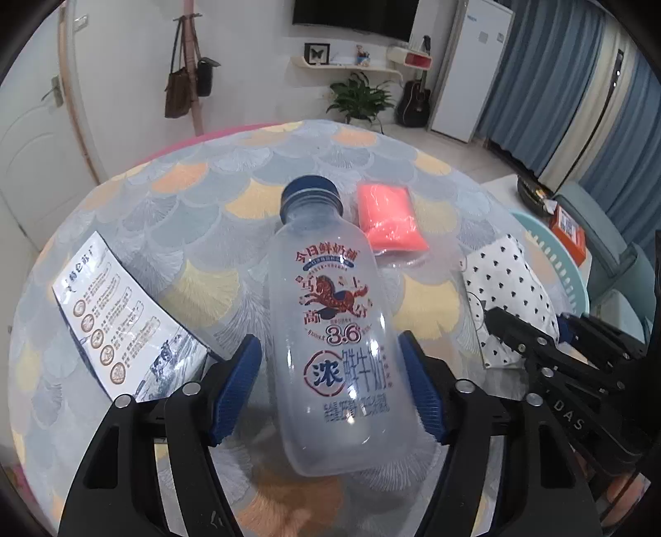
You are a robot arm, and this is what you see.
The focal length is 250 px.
* **Distance (point (426, 116), the printed carton at (120, 326)) (centimeters):** 283
* **camera depth of the pink pouch at (391, 223) (centimeters):** 17
* **point (293, 110) to the bottle at (334, 330) dist (centimeters):** 188
* **shallower of point (426, 116) and the printed carton at (120, 326):** printed carton at (120, 326)
